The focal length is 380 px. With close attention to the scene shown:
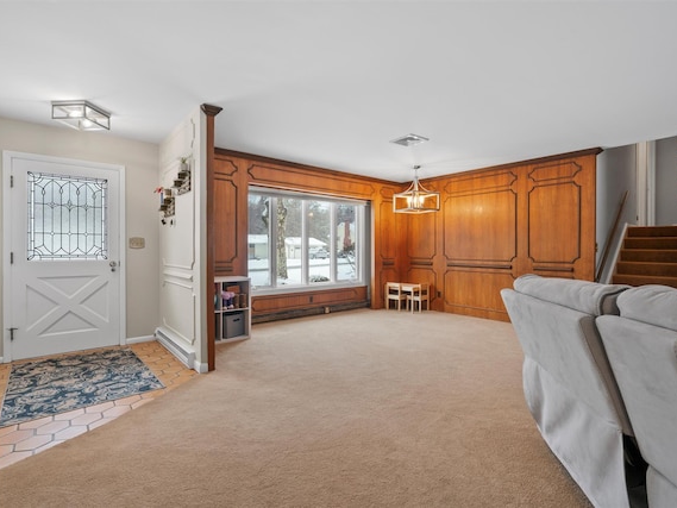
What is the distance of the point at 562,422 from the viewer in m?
1.82

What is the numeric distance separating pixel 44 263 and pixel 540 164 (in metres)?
6.25

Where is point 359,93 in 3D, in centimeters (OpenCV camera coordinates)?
(18, -133, 314)

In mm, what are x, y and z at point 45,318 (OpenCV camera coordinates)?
(-2954, 648, 3768)

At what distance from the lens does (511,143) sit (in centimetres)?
468

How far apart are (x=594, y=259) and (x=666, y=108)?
2.05 meters

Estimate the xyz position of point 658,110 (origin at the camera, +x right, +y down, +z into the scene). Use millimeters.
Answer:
(2962, -1334, 3561)

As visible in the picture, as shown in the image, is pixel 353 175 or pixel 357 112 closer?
pixel 357 112

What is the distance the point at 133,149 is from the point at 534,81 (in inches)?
161

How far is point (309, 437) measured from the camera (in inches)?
85.9

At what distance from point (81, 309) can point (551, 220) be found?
19.6 feet

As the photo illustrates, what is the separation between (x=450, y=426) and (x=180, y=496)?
5.06 ft

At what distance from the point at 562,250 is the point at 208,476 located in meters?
5.19

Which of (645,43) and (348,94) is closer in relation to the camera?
(645,43)

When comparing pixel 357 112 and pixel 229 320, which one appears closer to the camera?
pixel 357 112

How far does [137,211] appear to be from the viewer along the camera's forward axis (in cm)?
430

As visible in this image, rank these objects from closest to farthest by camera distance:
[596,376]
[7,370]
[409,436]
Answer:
[596,376]
[409,436]
[7,370]

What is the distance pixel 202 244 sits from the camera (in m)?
3.31

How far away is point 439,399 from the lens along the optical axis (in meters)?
2.75

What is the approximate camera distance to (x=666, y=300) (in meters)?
1.17

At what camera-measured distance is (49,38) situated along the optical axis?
227cm

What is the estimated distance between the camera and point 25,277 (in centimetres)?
368

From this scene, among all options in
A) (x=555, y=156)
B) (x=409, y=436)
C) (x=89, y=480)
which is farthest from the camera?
(x=555, y=156)
